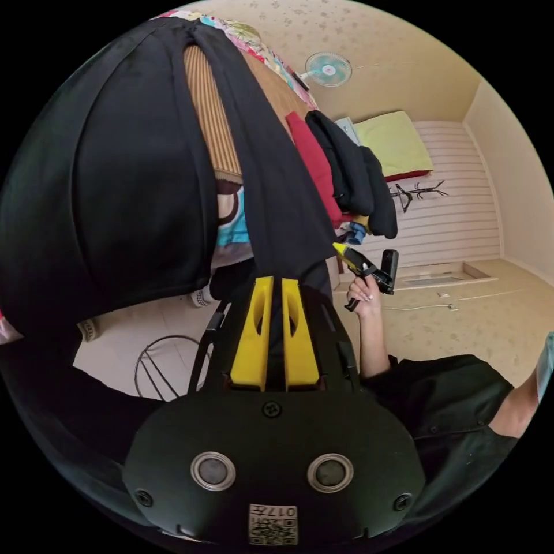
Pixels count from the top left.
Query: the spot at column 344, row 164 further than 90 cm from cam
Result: no
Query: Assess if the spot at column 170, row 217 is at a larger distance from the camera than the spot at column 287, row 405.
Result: yes
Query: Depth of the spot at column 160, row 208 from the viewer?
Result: approximately 15.3 cm
